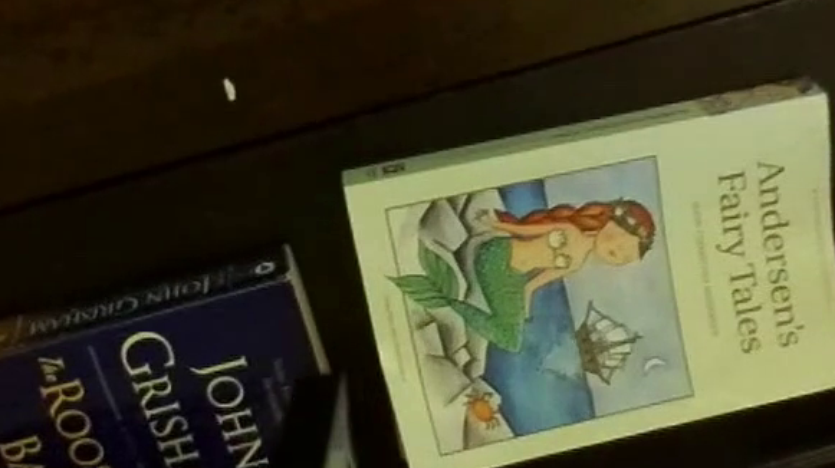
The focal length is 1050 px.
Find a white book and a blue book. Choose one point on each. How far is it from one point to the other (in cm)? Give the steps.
White book: pixel (589, 289), depth ≈ 43.4 cm
Blue book: pixel (85, 375), depth ≈ 40.7 cm
Difference across the image ≈ 20.1 cm
Depth difference = 43.4 - 40.7 = 2.7 cm
Total distance = sqrt(difference across the image^2 + depth difference^2) = sqrt(20.1^2 + 2.7^2) = 20.3 cm
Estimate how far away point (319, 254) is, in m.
0.449
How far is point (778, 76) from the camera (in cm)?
44.1
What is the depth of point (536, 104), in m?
0.434
